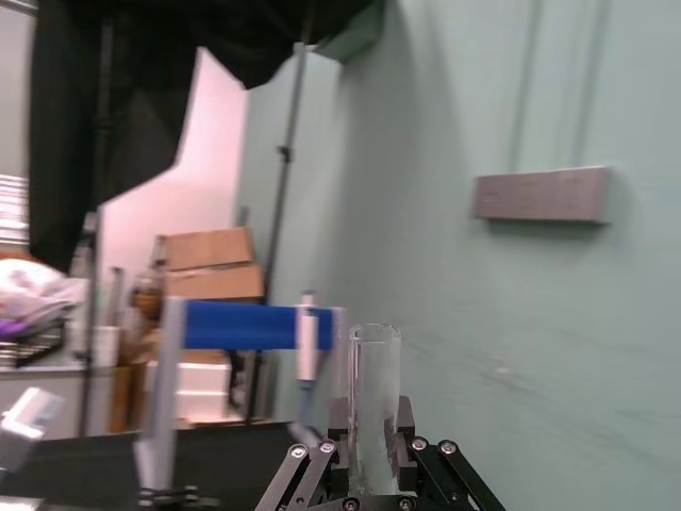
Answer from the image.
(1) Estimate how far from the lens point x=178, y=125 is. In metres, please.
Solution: 1.225 metres
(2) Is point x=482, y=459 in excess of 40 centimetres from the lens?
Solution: yes
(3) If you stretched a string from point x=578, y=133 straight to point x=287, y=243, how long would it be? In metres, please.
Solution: 1.280 metres
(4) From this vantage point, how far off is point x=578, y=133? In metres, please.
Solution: 0.726 metres
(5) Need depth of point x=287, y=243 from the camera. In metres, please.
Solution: 1.817 metres
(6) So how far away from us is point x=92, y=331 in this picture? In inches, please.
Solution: 41.4 inches
